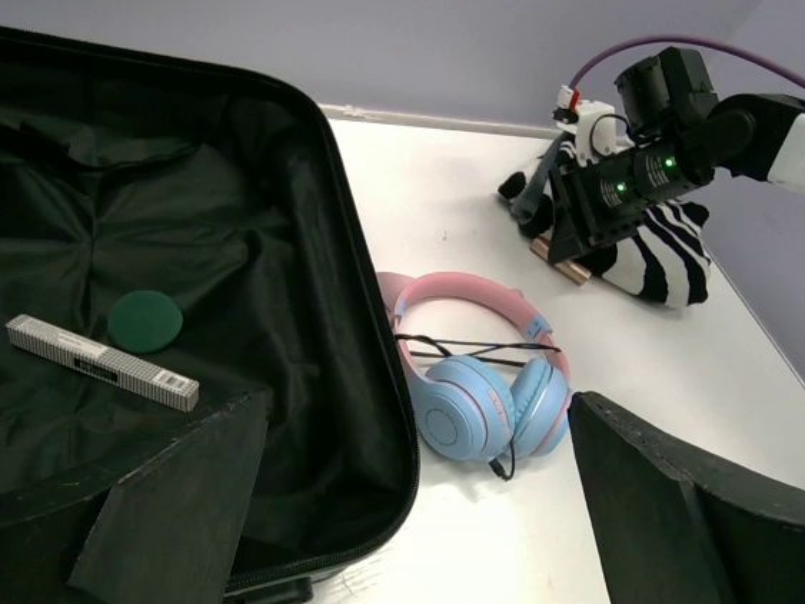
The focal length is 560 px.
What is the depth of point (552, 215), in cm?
65.1
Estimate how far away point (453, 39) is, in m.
0.68
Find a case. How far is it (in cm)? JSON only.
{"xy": [306, 345], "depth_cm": 42.2}
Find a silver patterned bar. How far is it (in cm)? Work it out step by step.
Location: (103, 361)
Endpoints: (6, 324), (198, 399)
Size in pixels = sqrt((198 - 6)^2 + (399 - 324)^2) = 206 px
Physical size ≈ 13.3 cm
Distance from the camera = focal length * physical size / size in pixels = 560 * 13.3 / 206 = 36.2 cm
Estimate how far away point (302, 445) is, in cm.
39.9
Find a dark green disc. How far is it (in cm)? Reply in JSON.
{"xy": [143, 321], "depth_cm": 41.1}
